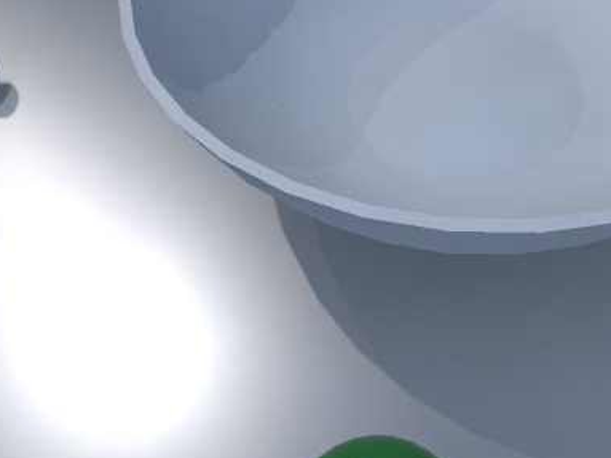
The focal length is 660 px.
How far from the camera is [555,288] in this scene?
176mm

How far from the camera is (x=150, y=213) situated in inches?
8.26

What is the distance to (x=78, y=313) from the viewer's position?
0.193 metres

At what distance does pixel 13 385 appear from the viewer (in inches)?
7.24

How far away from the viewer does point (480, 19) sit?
0.234 m

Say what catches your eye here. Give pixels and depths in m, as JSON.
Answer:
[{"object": "bowl", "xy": [495, 21], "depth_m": 0.232}]

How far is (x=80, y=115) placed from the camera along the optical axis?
0.238m

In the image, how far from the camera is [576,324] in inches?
6.67
